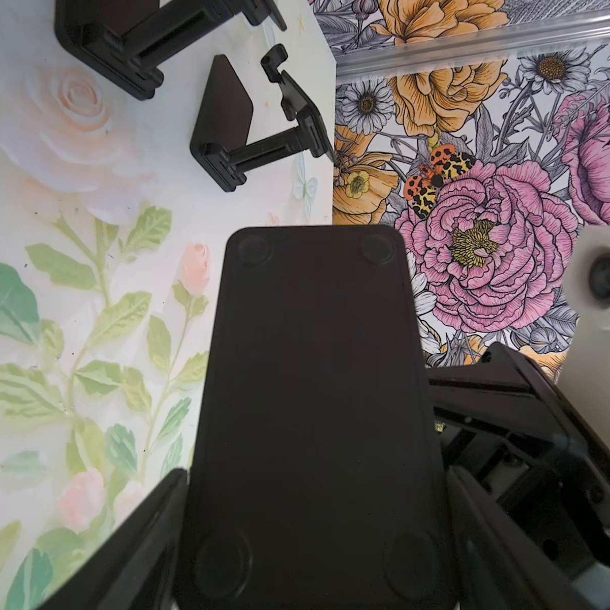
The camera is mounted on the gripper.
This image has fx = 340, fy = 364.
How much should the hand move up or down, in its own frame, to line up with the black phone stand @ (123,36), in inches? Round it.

up by 5 in

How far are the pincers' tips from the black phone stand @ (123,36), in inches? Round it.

about 11 in

